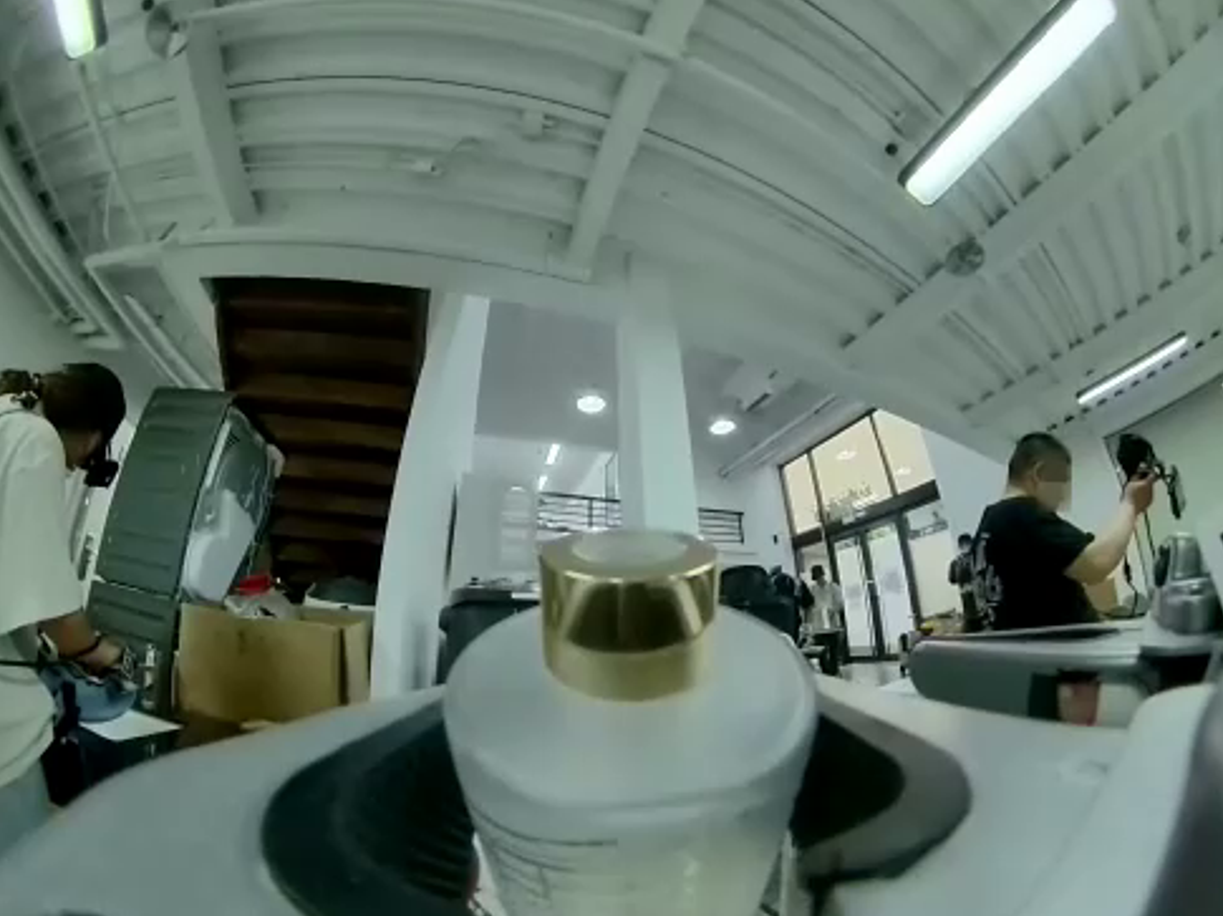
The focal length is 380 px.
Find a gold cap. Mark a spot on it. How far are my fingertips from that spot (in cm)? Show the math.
Where the fingertips would meet: pixel (639, 672), depth ≈ 11.0 cm
Gold cap: pixel (626, 609), depth ≈ 6.6 cm
Forward = object depth - fingertip depth = 6.6 - 11.0 = -4.4 cm
Right of the fingertips ≈ -0.6 cm
Down from the fingertips ≈ -3.4 cm
Straight-line distance = √(forward² + right² + down²) = √((-4.4)² + (-0.6)² + (-3.4)²) = 5.6 cm
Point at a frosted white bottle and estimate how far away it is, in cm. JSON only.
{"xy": [626, 808], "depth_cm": 5.5}
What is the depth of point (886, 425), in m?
5.639
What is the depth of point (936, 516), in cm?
480.4
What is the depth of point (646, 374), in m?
1.507
